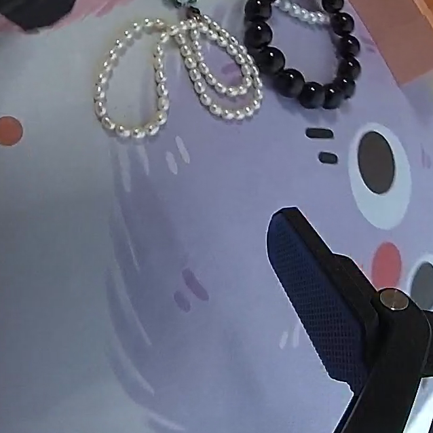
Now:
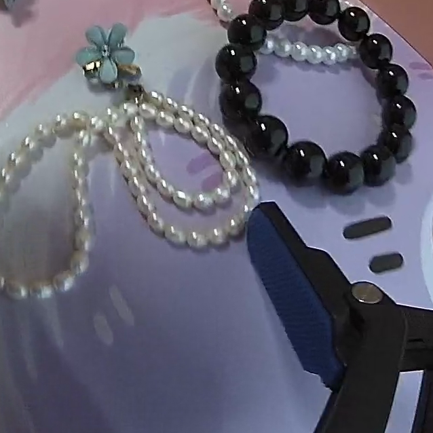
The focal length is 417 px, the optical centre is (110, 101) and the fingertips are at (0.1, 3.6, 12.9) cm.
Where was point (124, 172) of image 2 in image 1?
[186, 64]
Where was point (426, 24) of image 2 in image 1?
[379, 16]
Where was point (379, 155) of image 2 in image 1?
[334, 90]
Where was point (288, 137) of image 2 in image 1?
[284, 64]
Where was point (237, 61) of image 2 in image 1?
[259, 8]
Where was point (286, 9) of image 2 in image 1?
out of view
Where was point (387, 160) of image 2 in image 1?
[338, 95]
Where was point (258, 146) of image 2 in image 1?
[264, 64]
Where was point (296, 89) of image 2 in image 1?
[289, 34]
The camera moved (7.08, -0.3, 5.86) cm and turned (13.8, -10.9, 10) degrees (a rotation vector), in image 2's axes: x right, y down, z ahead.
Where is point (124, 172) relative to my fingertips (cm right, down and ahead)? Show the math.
Same point in image 1: (186, 64)
Lens distortion: small
With the camera's turn undone = (186, 64) rotated by (-13.8, 10.9, -10) degrees = (273, 145)
Shift in x = 273 - 124 = 149 px
Pixels from centre = 273 - 110 = 163 px
Depth = (focal length × move right - pixels from centre × move ahead) / shift = (417 × 7.08 - 163 × 5.86) / 149 = (2952.36 - 955.18) / 149 = 1997.18 / 149 = 13.4 cm
Right of the camera = (x - centre x) × depth / focal length = (124 - 110) × 13.4 / 417 = 0.4 cm
Down from the camera = (y - centre y) × depth / focal length = (172 - 101) × 13.4 / 417 = 2.3 cm
From the fingertips = (right, down, depth) - fingertips = (0.4, 2.3, 13.4) - (0.1, 3.6, 12.9) = (0.3, -1.3, 0.5) cm
Between the fingers? maybe
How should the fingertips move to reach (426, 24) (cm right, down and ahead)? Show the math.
Same point in image 1: (379, 16)
Lens distortion: too large to triangulate
Estimated depth ≈ 15.9 cm
Right of the camera ≈ 15.6 cm
Down from the camera ≈ -3.8 cm
From the fingertips = (right, down, depth) - fingertips = (15.6, -3.8, 15.9) - (0.1, 3.6, 12.9) = (15.5, -7.4, 3.0) cm
Between the fingers? no
